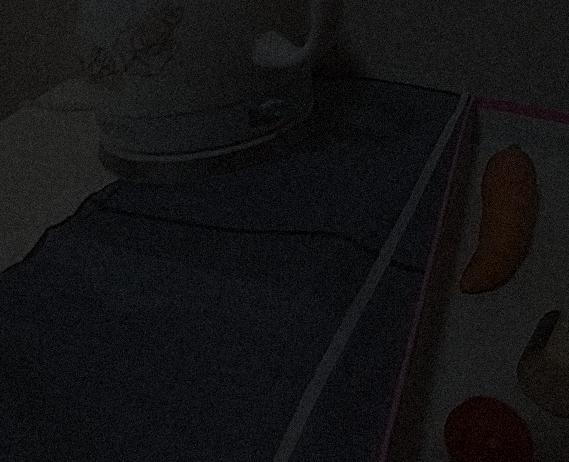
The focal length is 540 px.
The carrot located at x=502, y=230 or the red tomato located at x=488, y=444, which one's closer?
red tomato

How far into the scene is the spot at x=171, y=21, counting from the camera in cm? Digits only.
26.8

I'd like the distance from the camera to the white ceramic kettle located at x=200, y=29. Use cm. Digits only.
27.2

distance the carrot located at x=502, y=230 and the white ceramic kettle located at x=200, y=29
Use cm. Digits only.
18.5

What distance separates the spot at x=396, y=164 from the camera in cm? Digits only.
31.1

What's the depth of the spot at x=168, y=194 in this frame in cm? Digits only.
31.1

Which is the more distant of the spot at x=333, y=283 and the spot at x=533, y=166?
spot at x=533, y=166

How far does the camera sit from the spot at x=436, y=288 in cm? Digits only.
21.5

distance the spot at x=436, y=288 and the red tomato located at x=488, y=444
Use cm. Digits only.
8.7

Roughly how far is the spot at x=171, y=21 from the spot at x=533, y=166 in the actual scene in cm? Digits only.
20.4

